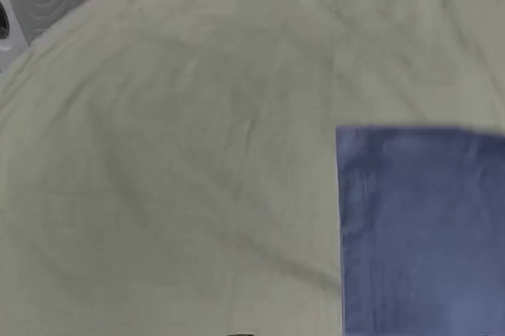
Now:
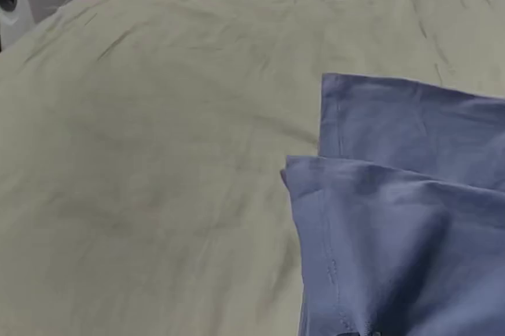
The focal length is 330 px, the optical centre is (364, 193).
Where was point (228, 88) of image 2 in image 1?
[202, 170]
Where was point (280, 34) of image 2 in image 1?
[273, 67]
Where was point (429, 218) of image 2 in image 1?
out of view
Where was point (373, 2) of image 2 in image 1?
[392, 4]
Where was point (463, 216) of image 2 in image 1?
out of view
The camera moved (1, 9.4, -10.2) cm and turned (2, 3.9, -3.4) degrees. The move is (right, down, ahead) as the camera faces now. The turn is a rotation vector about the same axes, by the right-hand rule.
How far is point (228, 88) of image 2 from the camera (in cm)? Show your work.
Same point in image 1: (202, 170)
Lens distortion: too large to triangulate
Depth ≈ 31.7 cm
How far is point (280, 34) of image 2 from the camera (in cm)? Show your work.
Same point in image 1: (273, 67)
Lens distortion: too large to triangulate
Depth ≈ 40.4 cm
